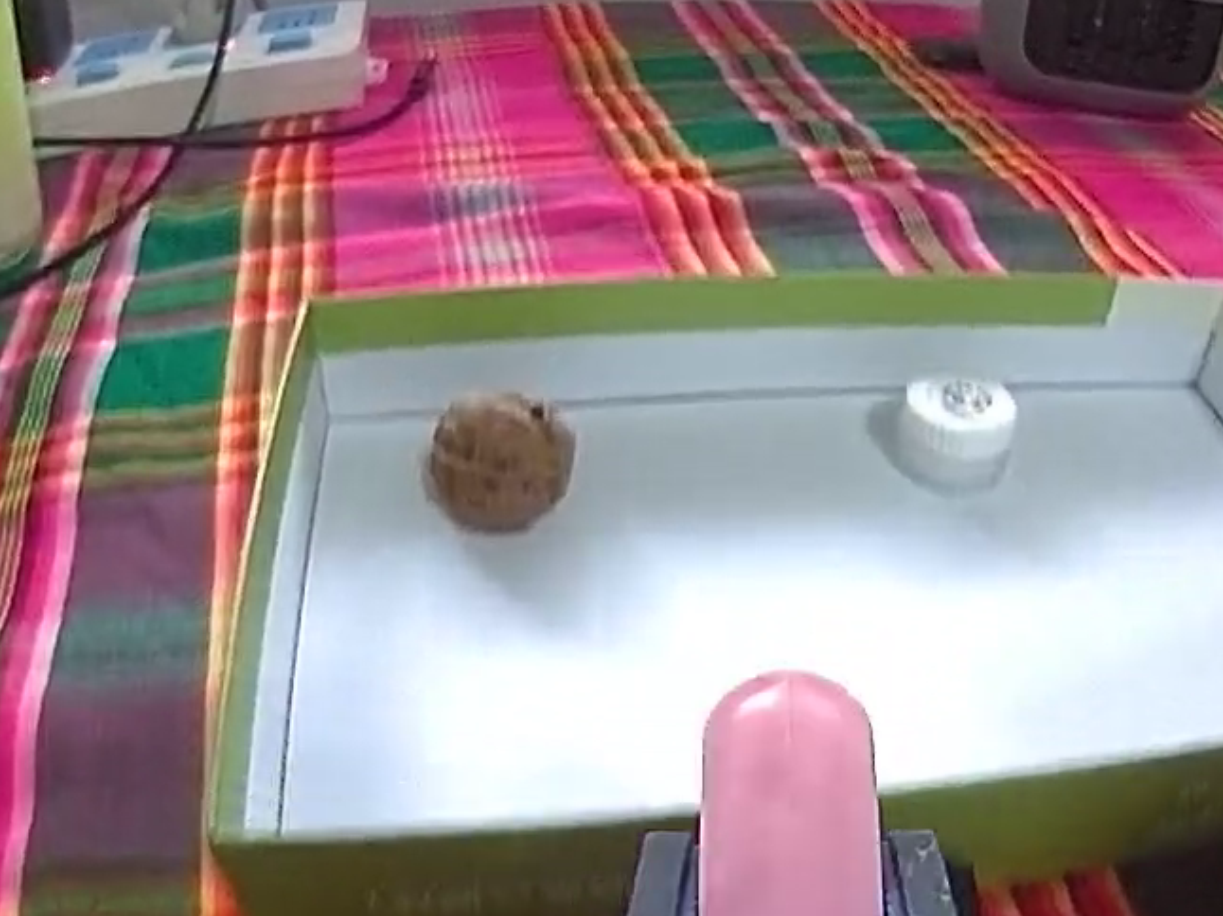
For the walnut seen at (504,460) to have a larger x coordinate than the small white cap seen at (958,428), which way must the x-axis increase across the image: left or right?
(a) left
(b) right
a
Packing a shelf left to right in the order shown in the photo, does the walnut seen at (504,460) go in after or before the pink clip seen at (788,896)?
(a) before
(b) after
a
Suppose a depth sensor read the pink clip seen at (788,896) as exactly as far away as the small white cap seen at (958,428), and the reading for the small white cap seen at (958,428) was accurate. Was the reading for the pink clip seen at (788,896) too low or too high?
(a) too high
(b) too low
a
